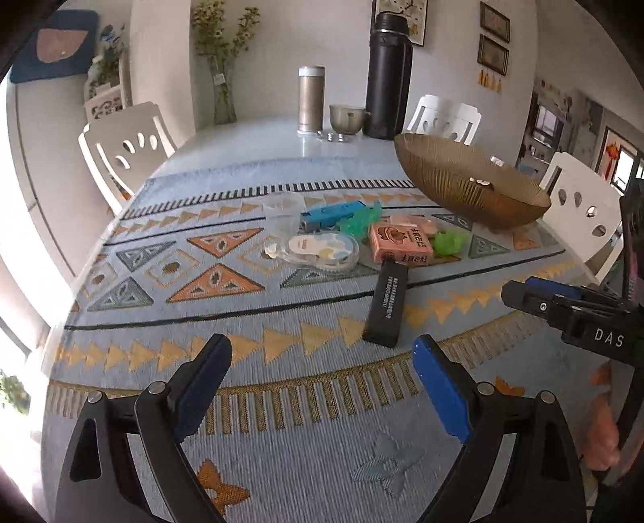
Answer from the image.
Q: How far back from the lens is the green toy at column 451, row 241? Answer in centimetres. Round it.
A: 23 centimetres
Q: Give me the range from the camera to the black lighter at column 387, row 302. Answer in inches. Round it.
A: 7 inches
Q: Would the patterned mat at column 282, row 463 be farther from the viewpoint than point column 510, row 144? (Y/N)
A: N
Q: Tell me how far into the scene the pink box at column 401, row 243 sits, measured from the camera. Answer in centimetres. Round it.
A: 21 centimetres
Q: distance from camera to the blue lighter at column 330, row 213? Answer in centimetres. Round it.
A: 26 centimetres
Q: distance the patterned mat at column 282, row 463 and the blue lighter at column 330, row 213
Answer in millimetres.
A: 228 millimetres
